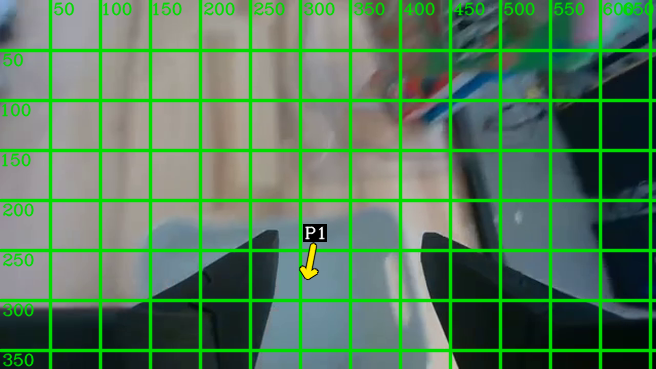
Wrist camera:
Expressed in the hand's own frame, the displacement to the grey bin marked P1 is 2.8 centimeters to the left, 13.5 centimeters down and 16.8 centimeters forward.
